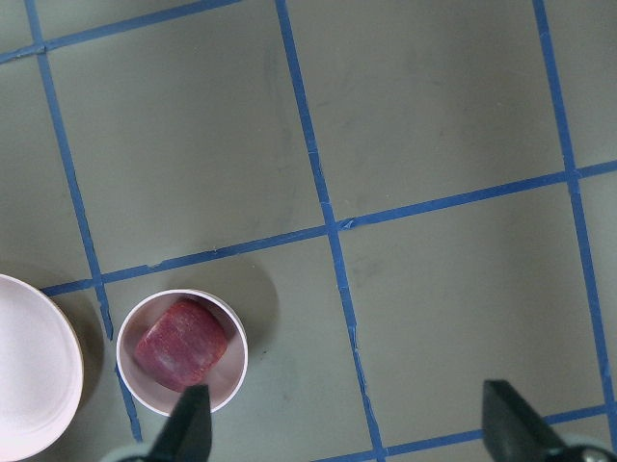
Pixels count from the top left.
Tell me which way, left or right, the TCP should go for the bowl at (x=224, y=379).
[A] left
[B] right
[A]
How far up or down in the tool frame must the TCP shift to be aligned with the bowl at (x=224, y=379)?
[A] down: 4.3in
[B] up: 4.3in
[A]
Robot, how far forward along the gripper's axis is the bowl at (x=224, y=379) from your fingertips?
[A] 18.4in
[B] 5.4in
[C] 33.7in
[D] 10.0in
[D]
